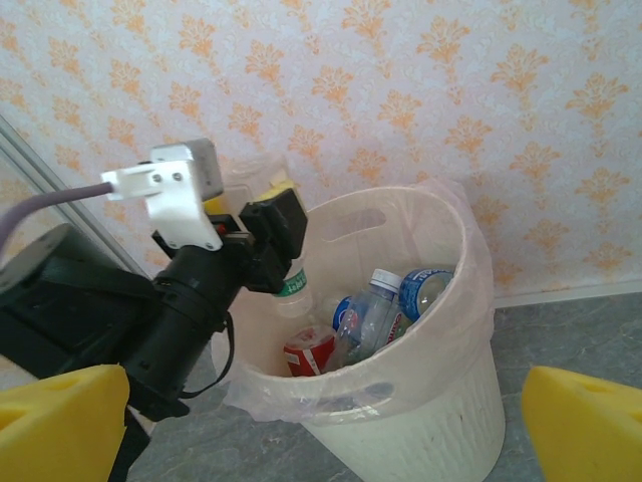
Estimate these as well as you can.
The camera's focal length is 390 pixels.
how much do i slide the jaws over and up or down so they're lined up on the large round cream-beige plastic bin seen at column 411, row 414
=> 7 cm right; 20 cm down
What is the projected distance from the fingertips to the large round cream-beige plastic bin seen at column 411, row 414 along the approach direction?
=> 16 cm
